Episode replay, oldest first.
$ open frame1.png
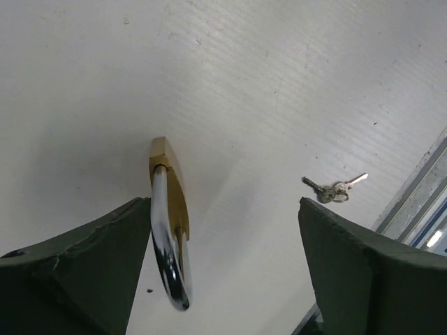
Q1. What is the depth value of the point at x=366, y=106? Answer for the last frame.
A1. Roughly 20.9 centimetres.

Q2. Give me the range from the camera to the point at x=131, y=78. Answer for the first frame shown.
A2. About 17.1 centimetres.

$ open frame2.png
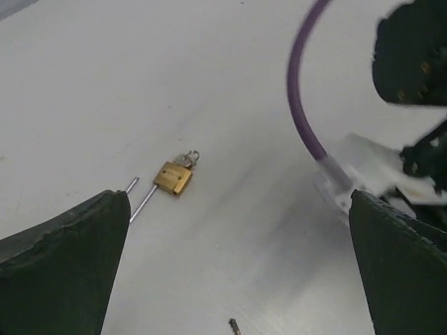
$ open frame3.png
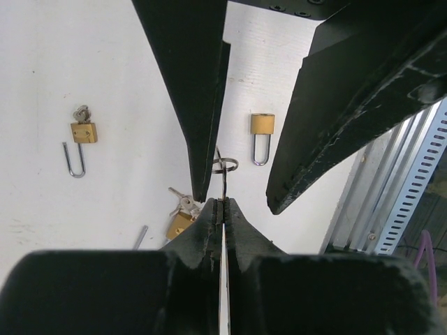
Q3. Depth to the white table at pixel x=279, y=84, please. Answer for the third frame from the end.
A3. I'd estimate 19.0 centimetres.

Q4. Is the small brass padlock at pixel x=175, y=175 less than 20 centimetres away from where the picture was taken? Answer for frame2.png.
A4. Nope.

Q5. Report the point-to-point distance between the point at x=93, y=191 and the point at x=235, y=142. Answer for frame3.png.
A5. Best guess: 21.9 centimetres.

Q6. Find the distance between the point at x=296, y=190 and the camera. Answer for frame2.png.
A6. Approximately 38.2 centimetres.

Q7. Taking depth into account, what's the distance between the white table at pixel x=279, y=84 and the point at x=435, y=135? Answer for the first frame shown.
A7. About 14.9 centimetres, straight-line.

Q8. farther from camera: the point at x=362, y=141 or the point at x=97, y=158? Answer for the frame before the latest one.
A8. That would be the point at x=97, y=158.

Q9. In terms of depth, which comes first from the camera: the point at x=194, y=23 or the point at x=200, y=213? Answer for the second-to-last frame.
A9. The point at x=200, y=213 is nearer.

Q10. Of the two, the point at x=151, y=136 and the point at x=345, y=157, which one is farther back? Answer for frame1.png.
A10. That's the point at x=345, y=157.

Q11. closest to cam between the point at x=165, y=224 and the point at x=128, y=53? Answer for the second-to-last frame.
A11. It's the point at x=165, y=224.

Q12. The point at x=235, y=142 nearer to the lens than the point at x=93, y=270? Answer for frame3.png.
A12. Nope.

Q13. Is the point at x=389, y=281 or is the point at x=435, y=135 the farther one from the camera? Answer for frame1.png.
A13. My answer is the point at x=435, y=135.

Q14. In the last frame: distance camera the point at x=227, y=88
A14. It's about 35.9 centimetres away.

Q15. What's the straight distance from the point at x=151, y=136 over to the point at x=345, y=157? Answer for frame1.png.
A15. Close to 15.2 centimetres.

